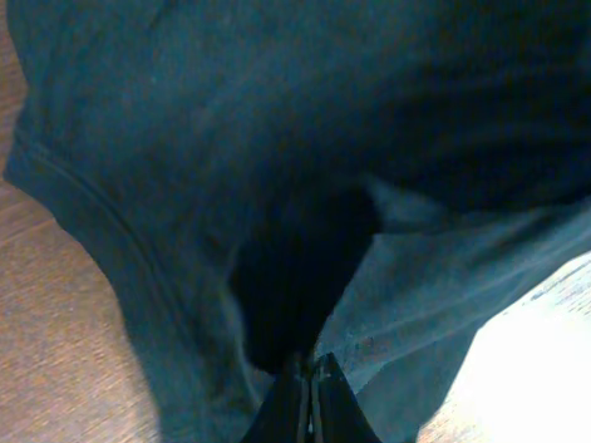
From the hand camera's perspective, the T-shirt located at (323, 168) is offset from the gripper centerline by 6 mm up.
The left-right offset of the T-shirt with respect to the end effector is 5 mm right.
To be level with the T-shirt, the gripper must still advance 134 mm.
